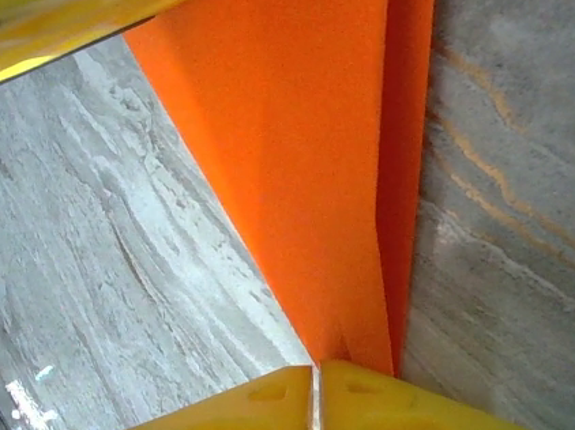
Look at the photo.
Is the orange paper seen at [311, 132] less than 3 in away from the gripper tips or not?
yep

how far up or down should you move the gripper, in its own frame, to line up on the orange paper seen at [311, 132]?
up by 1.8 in

